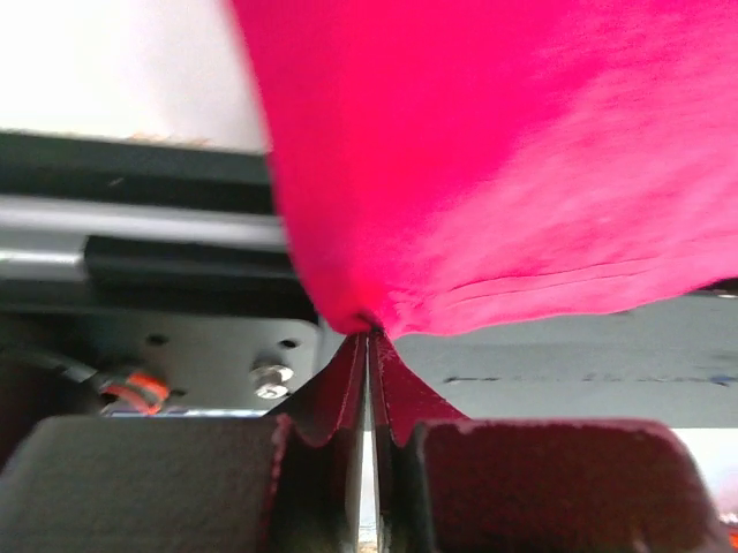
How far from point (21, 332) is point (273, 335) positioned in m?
0.072

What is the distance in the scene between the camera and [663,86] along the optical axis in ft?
0.298

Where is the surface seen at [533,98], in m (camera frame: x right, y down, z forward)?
(0.033, -0.038, 0.090)

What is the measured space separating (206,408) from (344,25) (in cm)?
17.1

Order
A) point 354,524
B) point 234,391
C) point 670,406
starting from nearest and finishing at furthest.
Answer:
point 354,524 → point 234,391 → point 670,406

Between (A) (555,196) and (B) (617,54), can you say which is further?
(A) (555,196)

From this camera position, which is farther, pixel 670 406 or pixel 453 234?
pixel 670 406

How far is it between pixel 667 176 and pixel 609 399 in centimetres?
14.7

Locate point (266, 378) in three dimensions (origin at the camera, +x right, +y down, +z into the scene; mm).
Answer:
(-40, 36, 176)

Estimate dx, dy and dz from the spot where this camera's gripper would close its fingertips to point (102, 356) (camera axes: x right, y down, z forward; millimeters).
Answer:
(-90, 7, 4)

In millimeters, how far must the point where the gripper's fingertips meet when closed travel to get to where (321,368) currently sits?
37

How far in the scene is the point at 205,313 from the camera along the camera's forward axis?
142 millimetres

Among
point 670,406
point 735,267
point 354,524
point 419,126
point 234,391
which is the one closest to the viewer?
point 354,524

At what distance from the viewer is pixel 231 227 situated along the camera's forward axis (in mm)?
129

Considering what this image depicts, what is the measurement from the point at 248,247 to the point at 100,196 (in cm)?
4.1

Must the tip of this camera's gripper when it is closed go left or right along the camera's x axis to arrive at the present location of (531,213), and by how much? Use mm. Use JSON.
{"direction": "right", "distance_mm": 45}

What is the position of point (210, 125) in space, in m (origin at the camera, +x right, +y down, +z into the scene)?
(-0.033, -0.033, 0.092)

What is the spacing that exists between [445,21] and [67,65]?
6.8 centimetres

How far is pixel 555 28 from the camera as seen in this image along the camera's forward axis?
7.9cm

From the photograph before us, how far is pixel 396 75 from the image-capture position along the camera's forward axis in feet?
0.274

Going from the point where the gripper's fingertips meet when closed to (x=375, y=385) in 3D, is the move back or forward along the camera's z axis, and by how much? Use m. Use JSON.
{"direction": "back", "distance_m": 0.054}

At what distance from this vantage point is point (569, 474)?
0.031 meters

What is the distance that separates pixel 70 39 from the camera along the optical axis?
7.7 cm

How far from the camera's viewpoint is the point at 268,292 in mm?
138

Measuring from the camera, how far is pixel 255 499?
0.098ft
